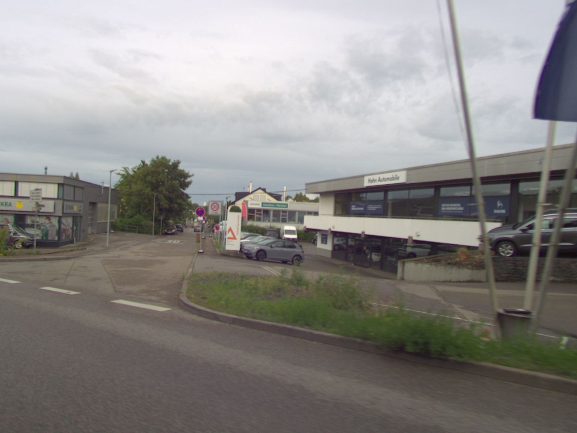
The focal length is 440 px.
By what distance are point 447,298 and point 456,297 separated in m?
0.66

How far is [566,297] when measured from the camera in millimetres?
14220

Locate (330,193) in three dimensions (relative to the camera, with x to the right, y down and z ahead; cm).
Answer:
(407, -222, 4482)

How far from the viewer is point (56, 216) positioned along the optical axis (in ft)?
122

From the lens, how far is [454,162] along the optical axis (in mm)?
26070

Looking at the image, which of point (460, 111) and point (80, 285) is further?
point (80, 285)

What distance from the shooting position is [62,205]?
122 feet

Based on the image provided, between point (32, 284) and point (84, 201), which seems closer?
point (32, 284)

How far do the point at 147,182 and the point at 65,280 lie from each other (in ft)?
189

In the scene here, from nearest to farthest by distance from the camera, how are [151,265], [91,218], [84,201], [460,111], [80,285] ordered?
[460,111], [80,285], [151,265], [84,201], [91,218]

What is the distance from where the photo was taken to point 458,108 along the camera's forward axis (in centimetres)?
695

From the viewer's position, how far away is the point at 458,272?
2046cm

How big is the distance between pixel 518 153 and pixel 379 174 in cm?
1161

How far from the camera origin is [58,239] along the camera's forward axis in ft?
122

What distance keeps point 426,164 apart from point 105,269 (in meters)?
20.4

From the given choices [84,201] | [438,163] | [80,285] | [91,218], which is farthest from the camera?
[91,218]

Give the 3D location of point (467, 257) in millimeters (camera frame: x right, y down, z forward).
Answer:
(8047, 1844, 21421)

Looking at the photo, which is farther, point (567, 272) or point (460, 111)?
point (567, 272)

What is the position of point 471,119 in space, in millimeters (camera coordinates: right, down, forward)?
(2676, -1409, 6983)

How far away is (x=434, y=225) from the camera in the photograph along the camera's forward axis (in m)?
27.5

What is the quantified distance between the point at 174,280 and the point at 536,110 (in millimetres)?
8883

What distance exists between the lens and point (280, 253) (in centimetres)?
2929

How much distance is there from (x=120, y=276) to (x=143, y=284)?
8.13 feet
